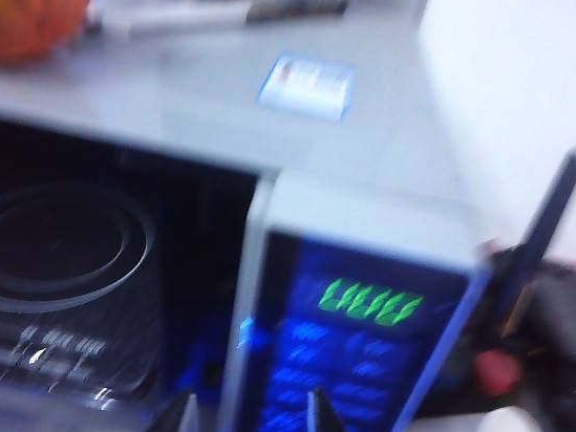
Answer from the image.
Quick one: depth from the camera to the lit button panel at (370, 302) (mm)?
That's 170 mm.
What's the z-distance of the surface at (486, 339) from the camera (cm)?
Estimated at 38.3 cm.
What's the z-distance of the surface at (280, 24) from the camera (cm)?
33.2 cm.
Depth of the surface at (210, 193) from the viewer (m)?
Roughly 0.192 m from the viewpoint.
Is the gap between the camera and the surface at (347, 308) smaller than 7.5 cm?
No.
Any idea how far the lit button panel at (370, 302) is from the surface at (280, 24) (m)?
Just about 0.233 m.
